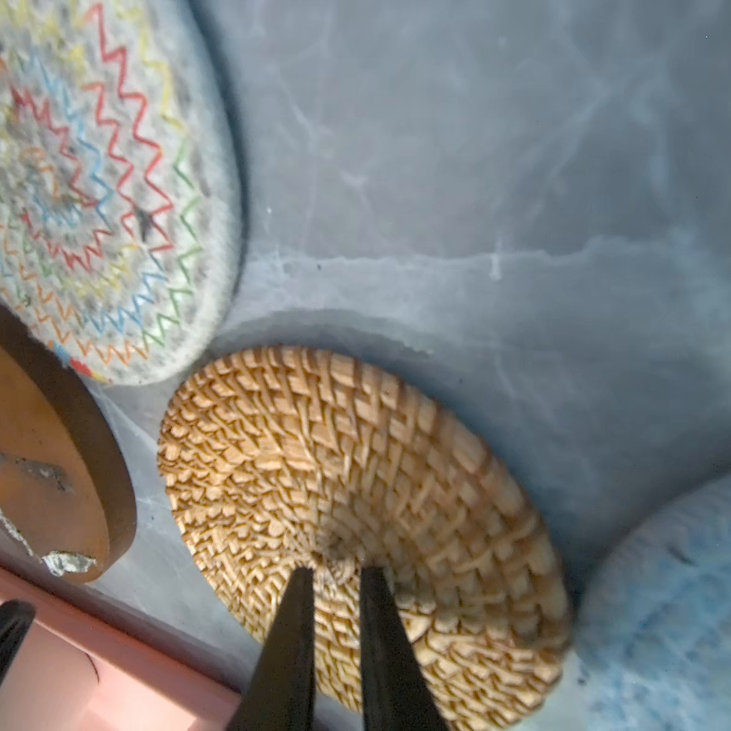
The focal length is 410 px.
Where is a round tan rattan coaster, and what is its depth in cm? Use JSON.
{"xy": [310, 443], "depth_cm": 8.9}
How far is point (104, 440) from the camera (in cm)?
13.2
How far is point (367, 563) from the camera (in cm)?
9.4
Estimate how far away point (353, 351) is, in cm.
8.3
